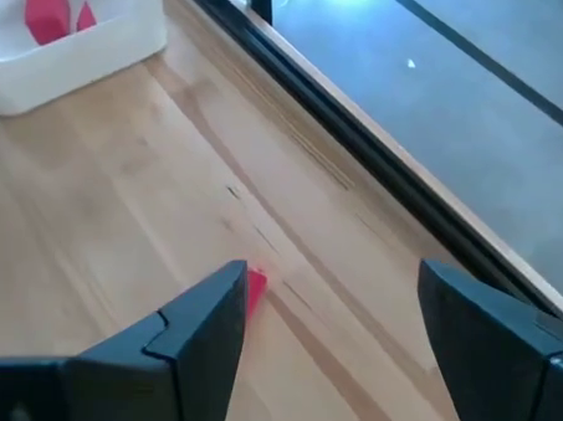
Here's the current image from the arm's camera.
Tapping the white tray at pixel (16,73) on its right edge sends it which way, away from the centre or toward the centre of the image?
Away from the centre
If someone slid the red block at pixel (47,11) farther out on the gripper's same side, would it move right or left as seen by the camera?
Left
